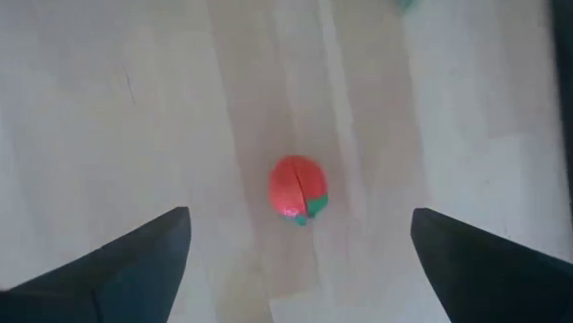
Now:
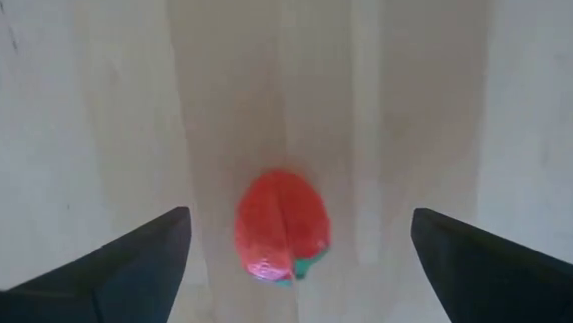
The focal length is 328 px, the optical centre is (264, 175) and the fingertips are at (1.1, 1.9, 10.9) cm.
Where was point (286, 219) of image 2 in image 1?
[298, 177]
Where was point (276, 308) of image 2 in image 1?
[301, 253]
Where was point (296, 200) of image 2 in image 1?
[304, 167]
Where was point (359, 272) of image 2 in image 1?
[355, 226]
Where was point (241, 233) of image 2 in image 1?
[273, 189]
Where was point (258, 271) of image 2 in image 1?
[285, 210]
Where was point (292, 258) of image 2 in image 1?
[306, 202]
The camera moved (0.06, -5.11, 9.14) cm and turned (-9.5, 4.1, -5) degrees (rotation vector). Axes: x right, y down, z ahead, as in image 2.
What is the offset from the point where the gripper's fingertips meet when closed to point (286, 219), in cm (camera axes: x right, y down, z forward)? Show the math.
Match in image 1: (298, 177)
Lens distortion: small
With the camera's turn undone = (298, 177) rotated by (9.5, -4.1, 5) degrees = (277, 124)
Disparity in y = 124 - 219 = -95 px
Pixels from centre = 124 - 175 = -51 px
Depth = (focal length * move down - pixels from centre * move ahead) / disparity = (328 * (-5.11) - (-51) * 9.14) / (-95) = (-1676.08 - (-466.14)) / (-95) = -1209.94 / (-95) = 12.7 cm
Right of the camera = (x - centre x) * depth / focal length = (286 - 264) * 12.7 / 328 = 0.9 cm
Down from the camera = (y - centre y) * depth / focal length = (219 - 175) * 12.7 / 328 = 1.7 cm
From the fingertips = (right, down, depth) - fingertips = (0.9, 1.7, 12.7) - (1.1, 1.9, 10.9) = (-0.2, -0.2, 1.8) cm
Would the fingertips close on that exact spot? no
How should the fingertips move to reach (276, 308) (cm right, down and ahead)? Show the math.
Match in image 1: (301, 253)
Lens distortion: small
With the camera's turn undone = (301, 253) rotated by (9.5, -4.1, 5) degrees = (272, 199)
Disparity in y = 199 - 308 = -109 px
Pixels from centre = 199 - 175 = 24 px
Depth = (focal length * move down - pixels from centre * move ahead) / disparity = (328 * (-5.11) - 24 * 9.14) / (-109) = (-1676.08 - 219.36) / (-109) = -1895.44 / (-109) = 17.4 cm
Right of the camera = (x - centre x) * depth / focal length = (276 - 264) * 17.4 / 328 = 0.6 cm
Down from the camera = (y - centre y) * depth / focal length = (308 - 175) * 17.4 / 328 = 7.1 cm
From the fingertips = (right, down, depth) - fingertips = (0.6, 7.1, 17.4) - (1.1, 1.9, 10.9) = (-0.5, 5.2, 6.5) cm
Would the fingertips close on that exact spot? no
